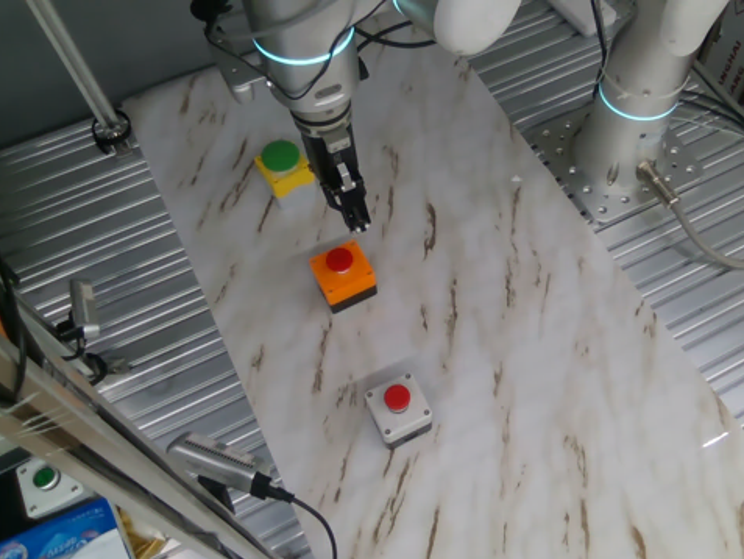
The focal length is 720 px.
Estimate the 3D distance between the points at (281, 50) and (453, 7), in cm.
17.5
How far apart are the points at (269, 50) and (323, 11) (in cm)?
7.3
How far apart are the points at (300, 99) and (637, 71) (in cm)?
51.3
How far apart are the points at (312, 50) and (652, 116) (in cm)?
59.5
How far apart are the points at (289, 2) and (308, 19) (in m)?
0.025
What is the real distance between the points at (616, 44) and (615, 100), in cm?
8.8
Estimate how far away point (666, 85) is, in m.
1.033
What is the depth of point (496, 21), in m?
0.658
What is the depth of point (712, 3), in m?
0.917
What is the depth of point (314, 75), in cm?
71.1
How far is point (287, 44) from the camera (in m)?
0.672
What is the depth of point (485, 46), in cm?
67.8
